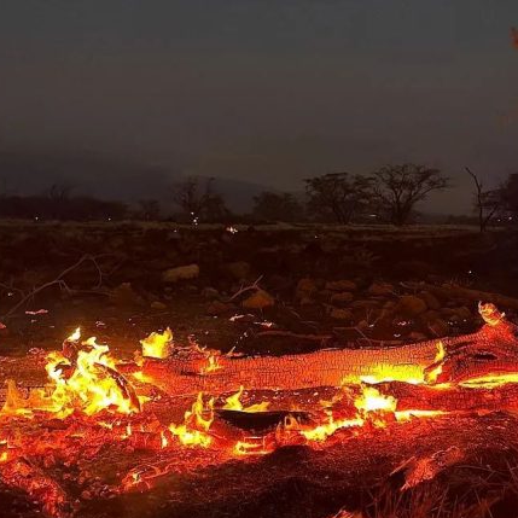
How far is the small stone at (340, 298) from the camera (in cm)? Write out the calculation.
Endpoints: (330, 299), (353, 297)
Actual size ~ 35.5 cm
Size in pixels = sqrt((353 - 330)**2 + (299 - 297)**2) = 23 px
Focal length ~ 630 px
Depth = focal length * actual size / size in pixels = 630 * 35.5 / 23 = 972.4 cm
